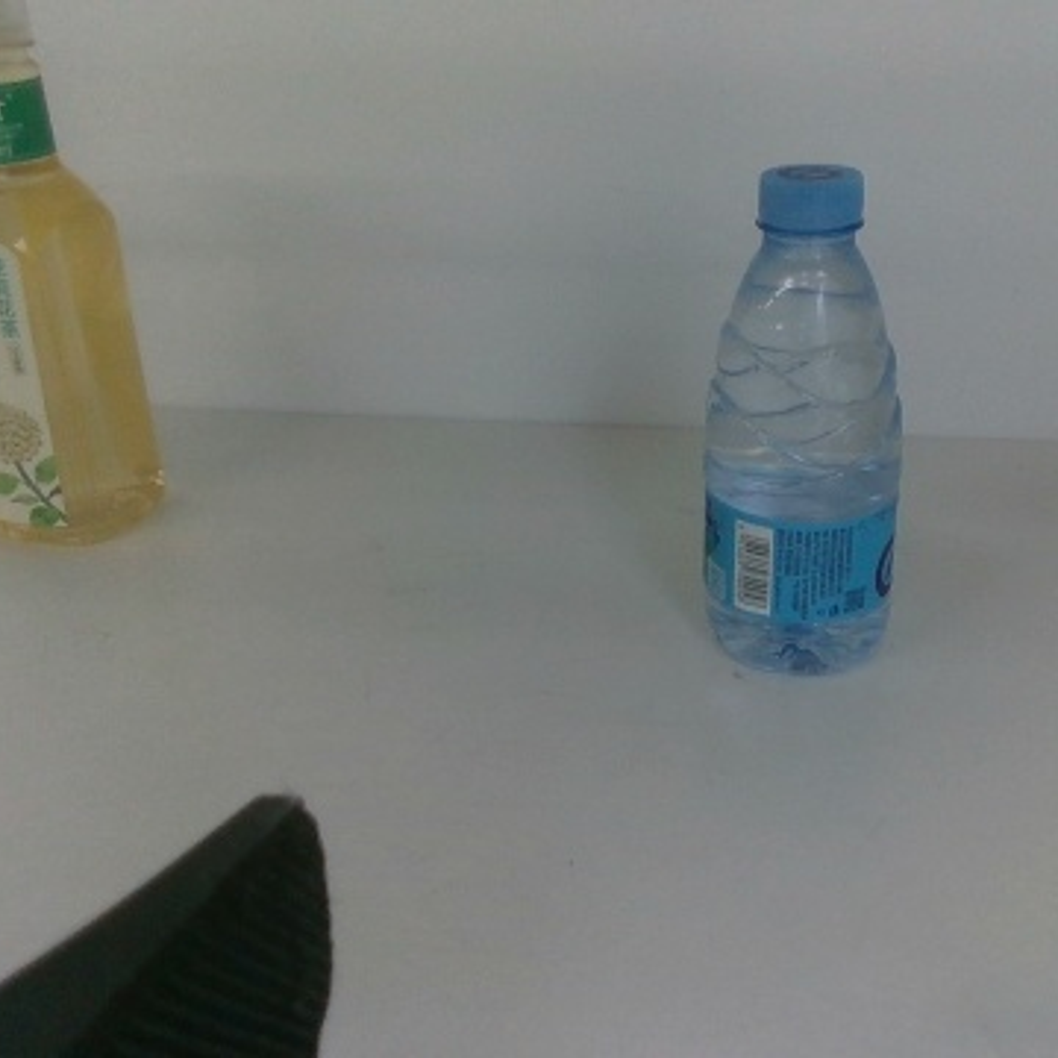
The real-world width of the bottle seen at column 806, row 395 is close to 6.2 centimetres.
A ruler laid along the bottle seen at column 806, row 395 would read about 16.3 centimetres.
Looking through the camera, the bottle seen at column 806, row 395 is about 40.7 centimetres away.
